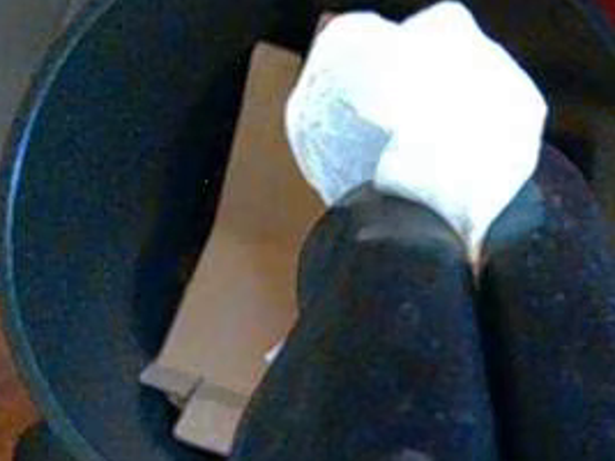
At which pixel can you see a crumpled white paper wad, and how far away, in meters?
(415, 111), 0.082 meters

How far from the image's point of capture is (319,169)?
88 millimetres

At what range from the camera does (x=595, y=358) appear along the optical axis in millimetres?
58

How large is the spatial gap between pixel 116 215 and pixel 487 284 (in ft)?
1.43

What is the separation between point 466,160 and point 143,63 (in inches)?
15.56

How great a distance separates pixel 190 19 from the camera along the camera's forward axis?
457 millimetres

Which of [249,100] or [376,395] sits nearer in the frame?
[376,395]

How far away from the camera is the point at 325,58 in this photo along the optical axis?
92mm

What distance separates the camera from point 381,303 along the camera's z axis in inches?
2.40

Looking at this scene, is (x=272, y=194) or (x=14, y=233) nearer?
(x=14, y=233)

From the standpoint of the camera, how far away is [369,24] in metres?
0.09

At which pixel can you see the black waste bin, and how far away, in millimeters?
[67,238], 455 millimeters

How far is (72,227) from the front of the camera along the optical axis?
18.03 inches

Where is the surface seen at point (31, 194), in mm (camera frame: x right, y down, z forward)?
(-119, -14, 425)

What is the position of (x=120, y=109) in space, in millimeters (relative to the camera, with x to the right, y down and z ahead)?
(-87, -55, 461)

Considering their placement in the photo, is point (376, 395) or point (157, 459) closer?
point (376, 395)

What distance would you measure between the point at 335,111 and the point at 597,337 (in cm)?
3.6

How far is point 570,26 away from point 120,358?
271mm

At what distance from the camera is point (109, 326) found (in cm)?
48.3
